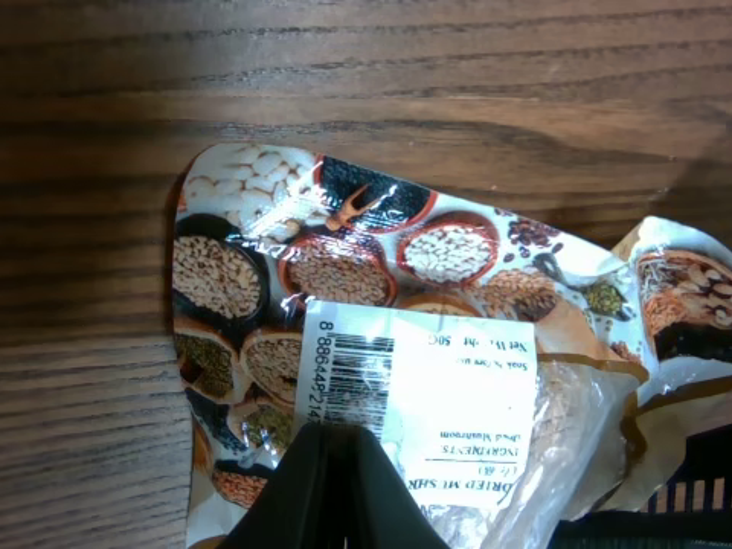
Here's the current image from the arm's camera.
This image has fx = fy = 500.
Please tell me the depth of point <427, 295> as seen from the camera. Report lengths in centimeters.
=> About 10.9cm
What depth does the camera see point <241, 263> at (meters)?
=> About 0.099m
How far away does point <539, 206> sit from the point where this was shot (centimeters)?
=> About 12.9cm
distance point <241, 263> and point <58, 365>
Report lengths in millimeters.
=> About 43mm
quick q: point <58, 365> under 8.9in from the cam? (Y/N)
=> Y
